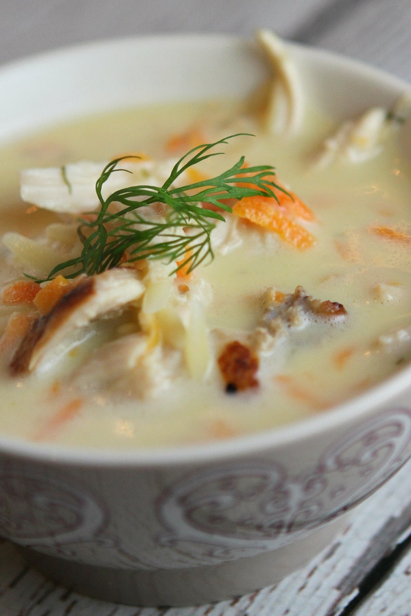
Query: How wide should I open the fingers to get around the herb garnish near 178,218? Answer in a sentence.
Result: That'd be about 30 millimeters.
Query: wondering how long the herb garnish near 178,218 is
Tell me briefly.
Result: 60 millimeters, roughly.
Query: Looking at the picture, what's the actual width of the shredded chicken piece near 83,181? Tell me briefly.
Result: 14 millimeters
